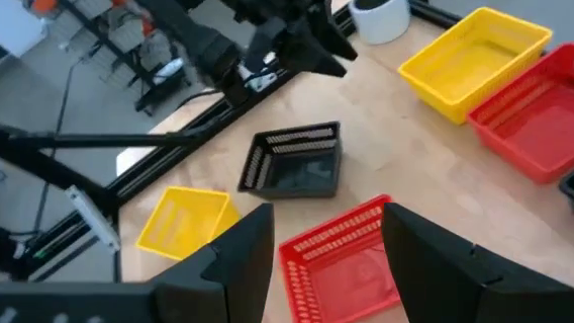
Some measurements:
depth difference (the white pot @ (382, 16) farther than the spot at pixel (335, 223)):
17.2 centimetres
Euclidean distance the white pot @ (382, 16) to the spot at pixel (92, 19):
232.2 centimetres
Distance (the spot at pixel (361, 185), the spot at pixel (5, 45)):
593.1 centimetres
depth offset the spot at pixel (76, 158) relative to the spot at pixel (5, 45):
-181.5 centimetres
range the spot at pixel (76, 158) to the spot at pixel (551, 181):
315.2 centimetres
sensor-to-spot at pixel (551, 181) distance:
34.7 centimetres
